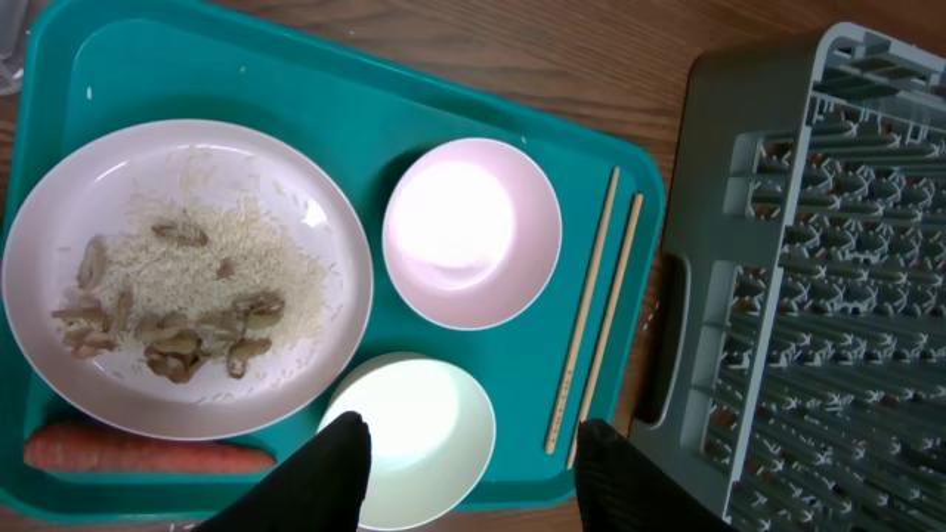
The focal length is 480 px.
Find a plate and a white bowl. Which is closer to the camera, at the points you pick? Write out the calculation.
Plate: at (175, 161), depth ≈ 27.0 cm
White bowl: at (470, 243), depth ≈ 34.4 cm
Compare the depths: 27.0 < 34.4
Closer: plate
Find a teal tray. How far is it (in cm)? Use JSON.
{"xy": [166, 58], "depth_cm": 26.4}
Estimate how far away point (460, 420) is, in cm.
34.8
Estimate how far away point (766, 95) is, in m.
0.334
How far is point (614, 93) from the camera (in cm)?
37.3
